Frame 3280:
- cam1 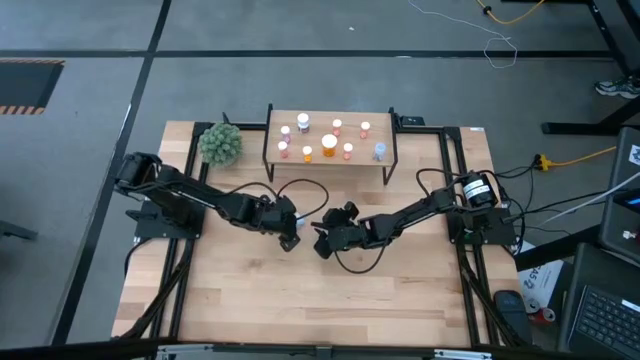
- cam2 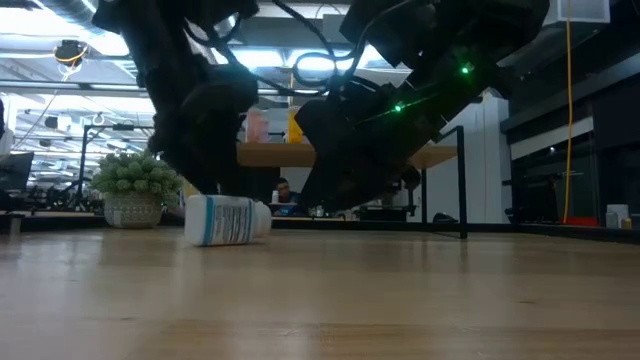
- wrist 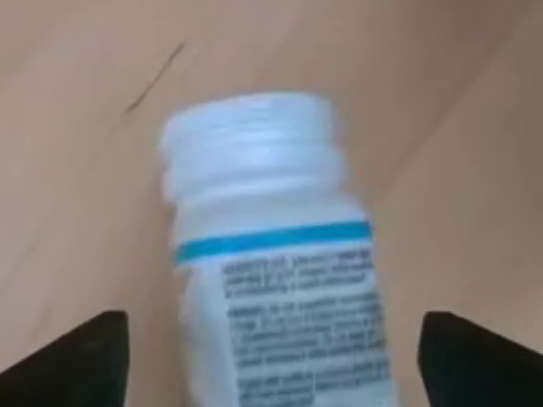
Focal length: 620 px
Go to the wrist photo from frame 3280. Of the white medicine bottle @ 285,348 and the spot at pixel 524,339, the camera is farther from the spot at pixel 524,339.
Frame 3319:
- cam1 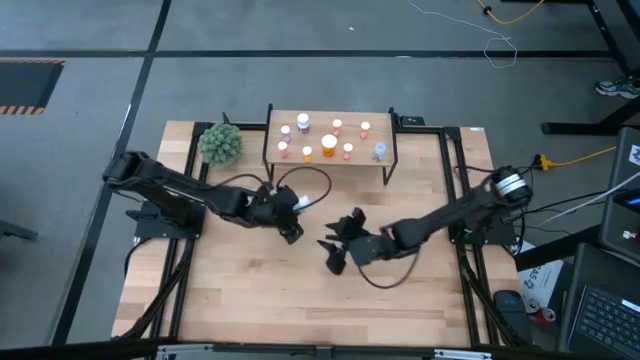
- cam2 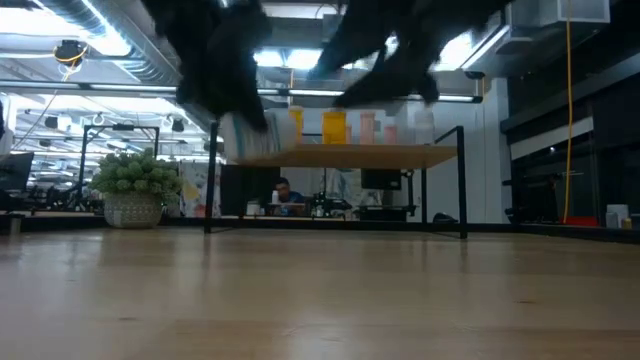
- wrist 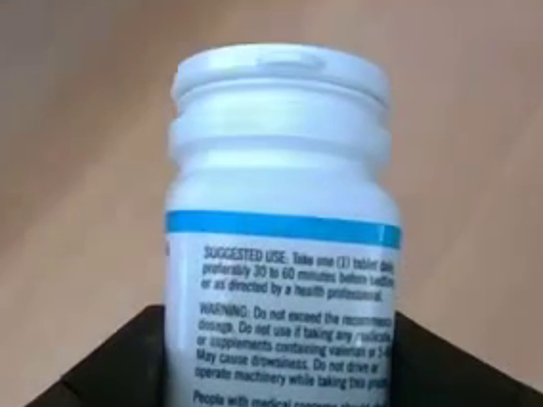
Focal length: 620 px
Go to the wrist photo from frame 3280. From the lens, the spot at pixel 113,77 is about 15.9cm away.
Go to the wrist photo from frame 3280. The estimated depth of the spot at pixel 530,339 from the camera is 16.8cm.
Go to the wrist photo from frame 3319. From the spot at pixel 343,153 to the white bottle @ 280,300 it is 2.4cm.
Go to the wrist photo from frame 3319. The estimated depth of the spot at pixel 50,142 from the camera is 25.4cm.
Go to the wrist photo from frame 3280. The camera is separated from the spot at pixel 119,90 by 15.9cm.
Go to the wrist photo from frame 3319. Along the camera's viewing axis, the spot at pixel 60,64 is 26.8cm out.
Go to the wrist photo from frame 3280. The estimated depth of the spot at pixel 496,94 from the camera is 17.6cm.
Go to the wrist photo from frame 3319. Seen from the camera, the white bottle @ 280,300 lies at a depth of 8.4cm.
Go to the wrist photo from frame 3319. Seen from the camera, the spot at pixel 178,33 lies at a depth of 27.9cm.
